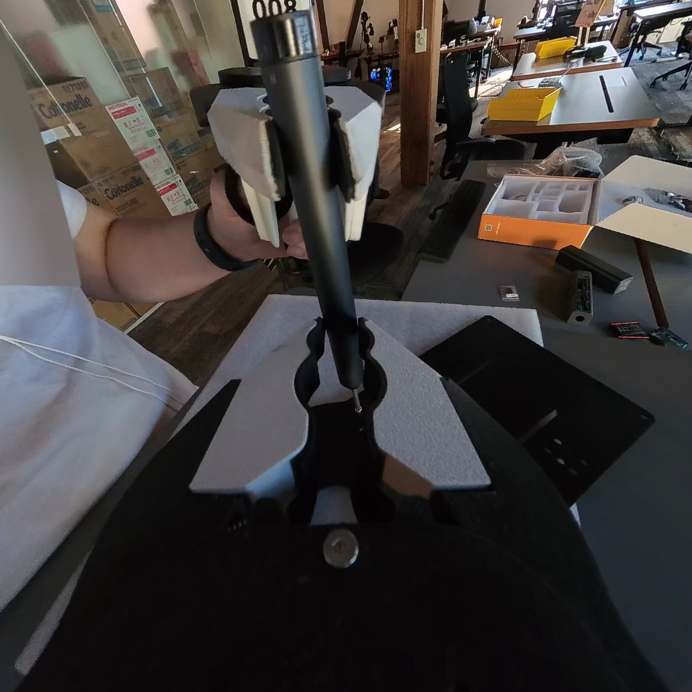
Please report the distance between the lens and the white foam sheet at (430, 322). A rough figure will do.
0.28 m.

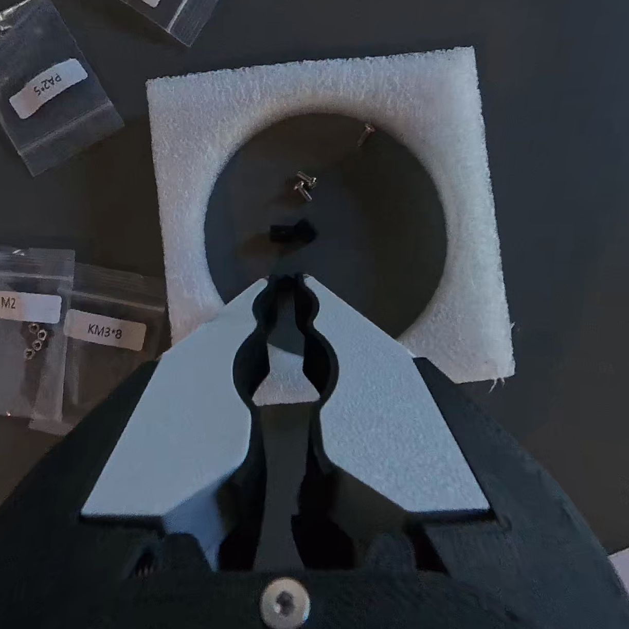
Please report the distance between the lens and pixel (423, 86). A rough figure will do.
0.15 m.

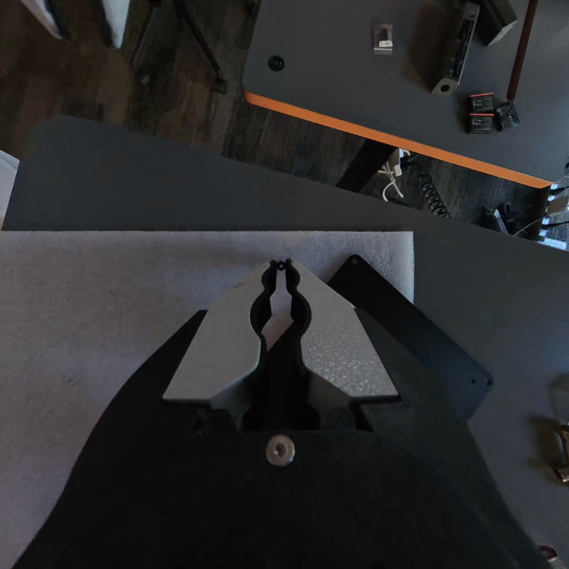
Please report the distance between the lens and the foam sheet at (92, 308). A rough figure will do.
0.15 m.

